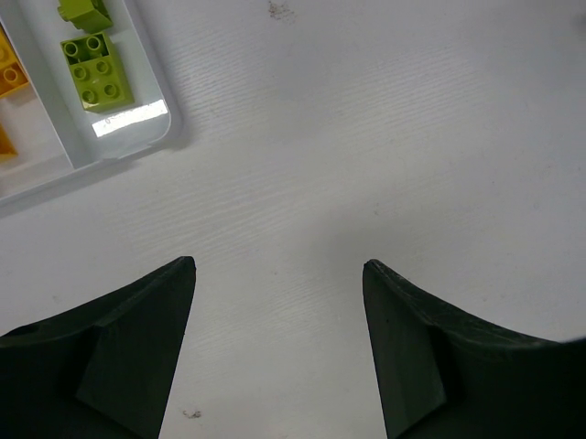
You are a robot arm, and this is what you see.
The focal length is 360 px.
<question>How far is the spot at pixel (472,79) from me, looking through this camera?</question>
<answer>29 centimeters</answer>
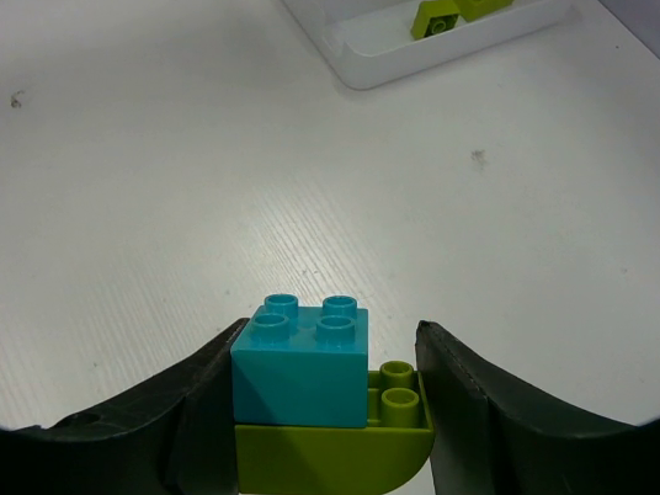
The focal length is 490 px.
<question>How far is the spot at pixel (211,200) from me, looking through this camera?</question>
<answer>34 centimeters</answer>
